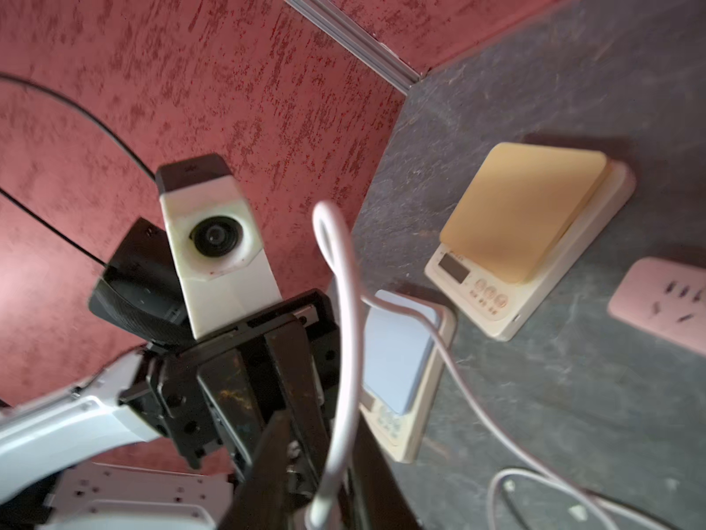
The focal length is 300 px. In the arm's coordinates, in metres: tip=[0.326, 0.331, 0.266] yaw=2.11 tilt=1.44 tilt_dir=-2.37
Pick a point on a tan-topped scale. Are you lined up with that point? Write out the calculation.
Tan-topped scale: at (526, 206)
Going straight down, the gripper lands at: (676, 520)
Offset right in the picture ≈ 0.055 m (as if seen from straight overhead; perspective puts the point's pixel left of the landing spot)
Offset up in the picture ≈ 0.215 m
Picture right, in the arm's axes = (cos(yaw), sin(yaw)) = (cos(2.11), sin(2.11)) = (-0.513, 0.858)
Picture up, in the arm's axes = (-sin(yaw), cos(yaw)) = (-0.858, -0.513)
Move = offset right * picture right + offset up * picture up = 0.055 * (-0.513, 0.858) + 0.215 * (-0.858, -0.513) = (-0.213, -0.063) m
Goal = tip + move = (0.326, 0.331) + (-0.213, -0.063) = (0.113, 0.268) m
Length of the move = sqrt((-0.213)^2 + (-0.063)^2) = 0.222 m
Lined up (within 0.02 m)? 0.222 >= 0.02, so no
